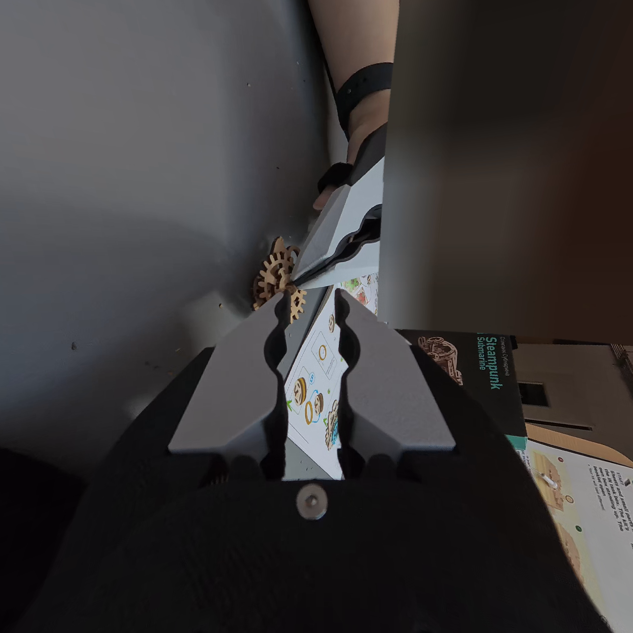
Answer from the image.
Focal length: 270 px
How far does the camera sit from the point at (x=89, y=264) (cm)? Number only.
9.4
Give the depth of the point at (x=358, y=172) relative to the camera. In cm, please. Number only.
15.5
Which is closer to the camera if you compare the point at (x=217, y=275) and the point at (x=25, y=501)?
point at (x=25, y=501)
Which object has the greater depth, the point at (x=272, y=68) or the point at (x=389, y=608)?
point at (x=272, y=68)
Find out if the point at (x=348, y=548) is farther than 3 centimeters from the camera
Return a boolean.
true
